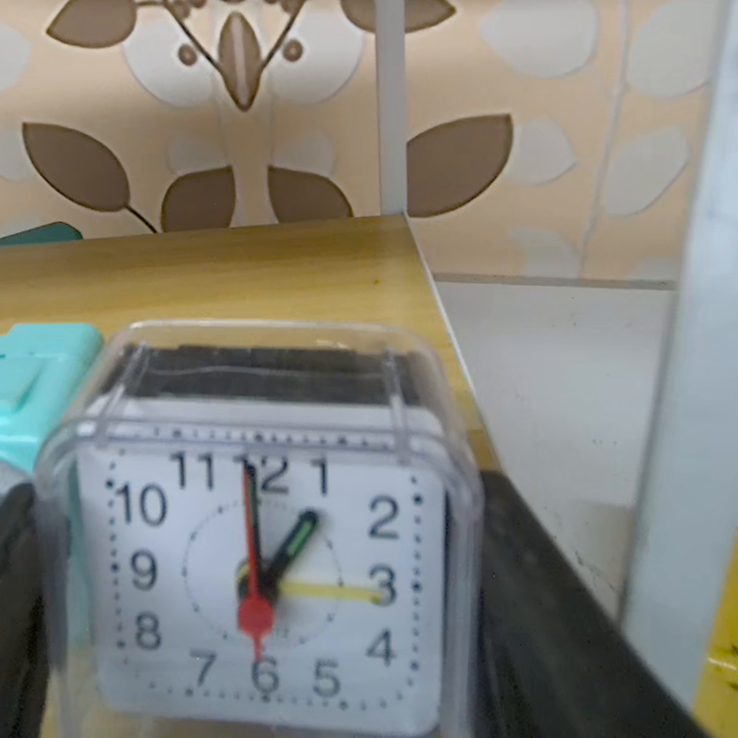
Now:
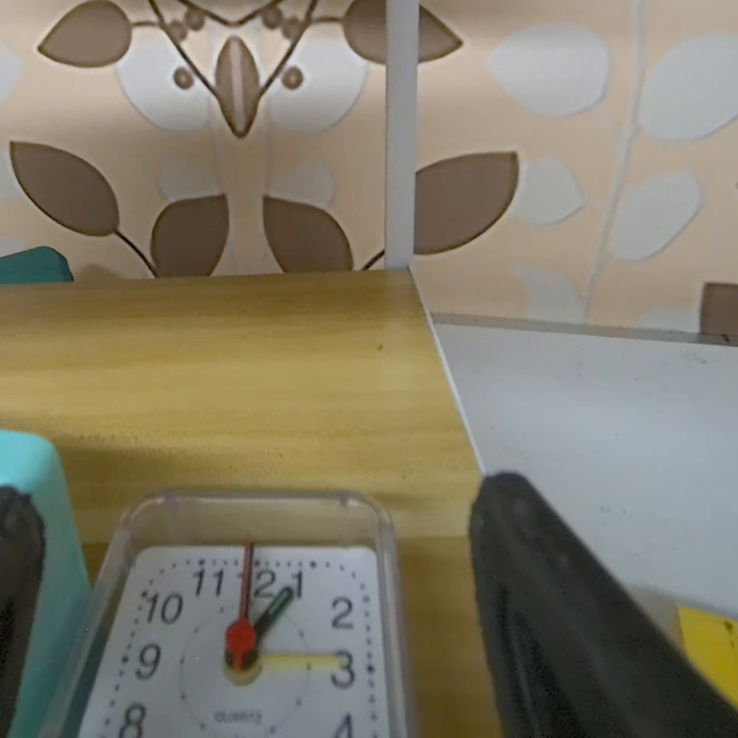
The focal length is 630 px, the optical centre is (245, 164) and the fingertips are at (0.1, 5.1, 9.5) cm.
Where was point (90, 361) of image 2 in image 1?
[113, 303]
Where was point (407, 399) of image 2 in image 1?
[402, 322]
